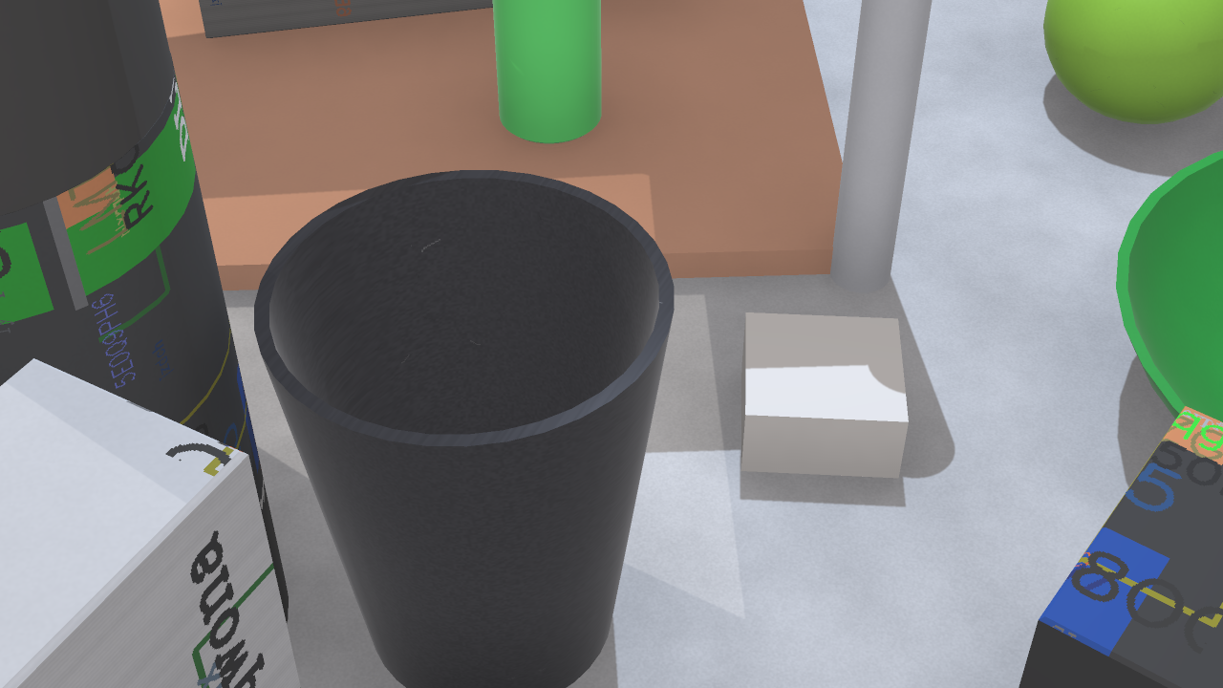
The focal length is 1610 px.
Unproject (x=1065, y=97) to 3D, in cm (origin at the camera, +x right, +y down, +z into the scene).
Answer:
(15.4, -8.4, 54.8)

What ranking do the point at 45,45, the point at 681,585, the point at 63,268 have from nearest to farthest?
the point at 45,45
the point at 63,268
the point at 681,585

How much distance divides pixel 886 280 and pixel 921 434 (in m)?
0.061

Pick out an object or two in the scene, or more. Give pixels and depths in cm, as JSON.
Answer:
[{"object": "cup", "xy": [465, 354], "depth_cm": 37.5}]

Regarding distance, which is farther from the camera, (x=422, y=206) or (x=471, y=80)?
(x=471, y=80)

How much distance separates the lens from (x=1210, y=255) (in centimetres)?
45.6

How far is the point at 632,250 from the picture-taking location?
0.336 m

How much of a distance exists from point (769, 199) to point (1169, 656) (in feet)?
0.769

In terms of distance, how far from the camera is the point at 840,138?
531 millimetres

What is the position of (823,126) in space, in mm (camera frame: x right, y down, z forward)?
(68, -70, 519)

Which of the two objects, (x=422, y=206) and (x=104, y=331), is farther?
(x=422, y=206)

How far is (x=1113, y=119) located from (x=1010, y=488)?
17.7 cm

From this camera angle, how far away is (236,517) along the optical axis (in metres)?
0.203

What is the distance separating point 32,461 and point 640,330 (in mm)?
161

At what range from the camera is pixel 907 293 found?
47.3cm

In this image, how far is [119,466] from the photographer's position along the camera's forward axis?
0.198 meters

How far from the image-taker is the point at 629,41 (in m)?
0.556

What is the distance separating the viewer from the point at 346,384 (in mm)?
358
